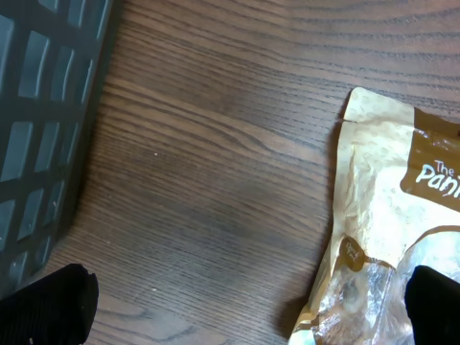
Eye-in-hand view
For the next grasp on the tan PanTree snack bag at (x=441, y=196), shift left or shift right?
[a] right
[b] left
a
What's the approach-axis offset to the tan PanTree snack bag at (x=441, y=196) from the fingertips?
[a] 18.2 centimeters
[b] 33.7 centimeters
[c] 9.8 centimeters
[d] 62.4 centimeters
c
